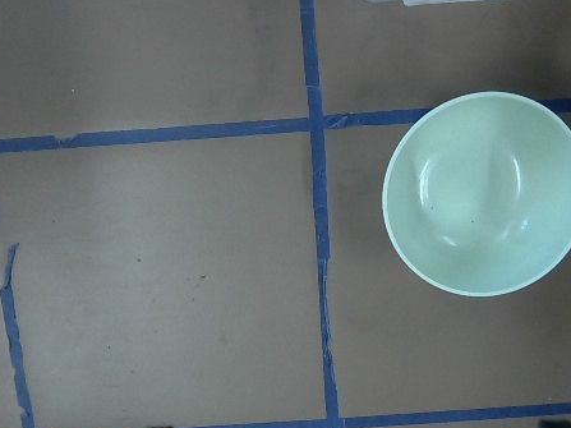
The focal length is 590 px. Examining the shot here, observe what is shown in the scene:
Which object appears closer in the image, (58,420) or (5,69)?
(5,69)

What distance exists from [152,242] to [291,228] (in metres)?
0.11

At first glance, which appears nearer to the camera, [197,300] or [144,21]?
[144,21]

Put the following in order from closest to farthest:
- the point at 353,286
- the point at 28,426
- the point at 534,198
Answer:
the point at 534,198
the point at 353,286
the point at 28,426

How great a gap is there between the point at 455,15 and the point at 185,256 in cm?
26.5

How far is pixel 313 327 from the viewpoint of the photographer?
0.47 m

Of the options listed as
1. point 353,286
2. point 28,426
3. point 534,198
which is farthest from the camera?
point 28,426

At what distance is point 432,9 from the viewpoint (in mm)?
419

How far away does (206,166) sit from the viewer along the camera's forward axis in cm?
44.4

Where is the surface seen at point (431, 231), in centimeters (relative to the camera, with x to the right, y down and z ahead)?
(10.9, 1.3, 44.1)

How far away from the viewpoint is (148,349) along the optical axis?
473 millimetres

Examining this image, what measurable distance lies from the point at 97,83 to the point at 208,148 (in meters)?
0.09

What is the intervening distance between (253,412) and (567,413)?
255 millimetres

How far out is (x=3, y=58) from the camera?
1.425 ft

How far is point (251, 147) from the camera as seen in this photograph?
1.447 feet

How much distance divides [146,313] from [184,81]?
0.18 metres

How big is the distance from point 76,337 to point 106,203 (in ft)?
0.37

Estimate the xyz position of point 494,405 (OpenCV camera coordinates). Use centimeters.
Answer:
(16.9, 15.5, 47.2)

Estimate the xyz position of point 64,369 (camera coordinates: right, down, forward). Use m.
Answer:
(-0.176, 0.124, 0.478)

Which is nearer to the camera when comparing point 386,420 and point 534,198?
point 534,198

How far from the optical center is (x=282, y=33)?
0.43m

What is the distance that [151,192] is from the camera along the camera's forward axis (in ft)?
1.47

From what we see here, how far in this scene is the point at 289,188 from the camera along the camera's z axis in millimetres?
446
